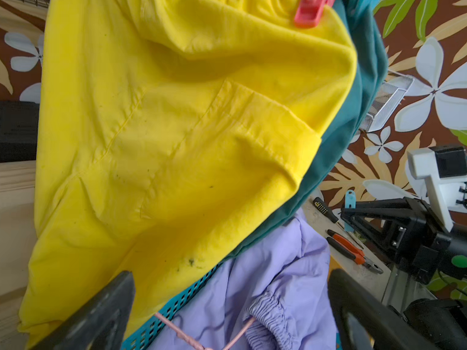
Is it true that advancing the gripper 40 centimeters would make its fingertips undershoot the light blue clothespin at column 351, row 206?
No.
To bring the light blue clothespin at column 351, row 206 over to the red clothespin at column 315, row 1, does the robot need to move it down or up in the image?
up
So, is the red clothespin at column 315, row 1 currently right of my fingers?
Yes.
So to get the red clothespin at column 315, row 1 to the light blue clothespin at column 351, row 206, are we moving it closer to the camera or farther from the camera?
farther
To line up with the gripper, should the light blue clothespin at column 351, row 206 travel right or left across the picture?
left
